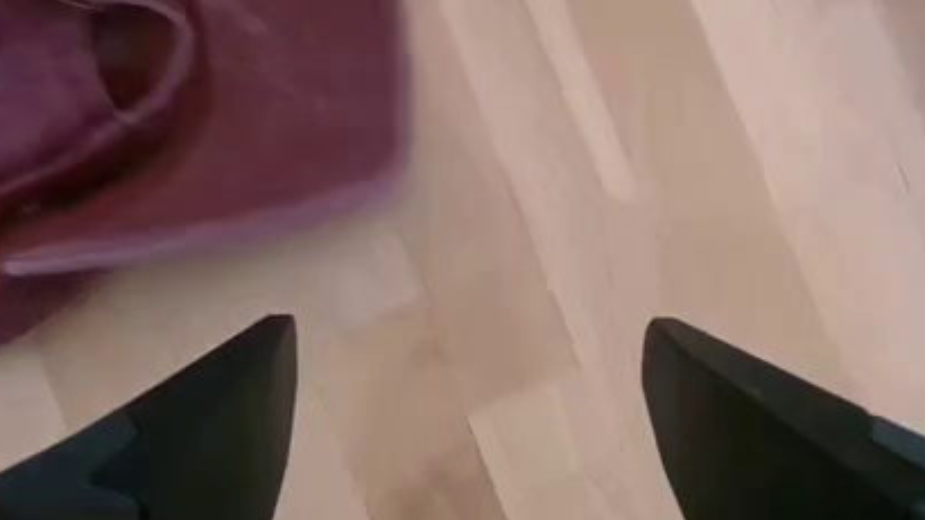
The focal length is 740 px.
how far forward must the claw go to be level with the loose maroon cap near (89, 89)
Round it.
0.17 m
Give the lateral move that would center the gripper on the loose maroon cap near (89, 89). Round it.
Left: 0.12 m
